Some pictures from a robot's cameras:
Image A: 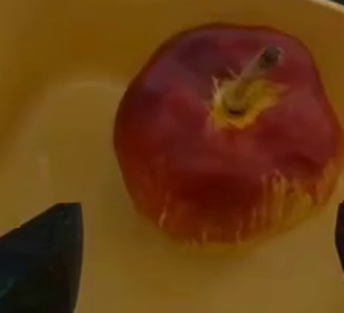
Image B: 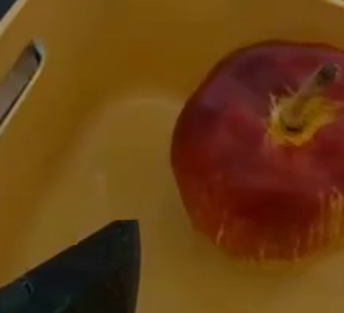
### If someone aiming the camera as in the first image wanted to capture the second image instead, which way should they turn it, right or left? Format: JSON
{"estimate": "left"}

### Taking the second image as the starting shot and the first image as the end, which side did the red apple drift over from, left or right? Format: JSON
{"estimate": "right"}

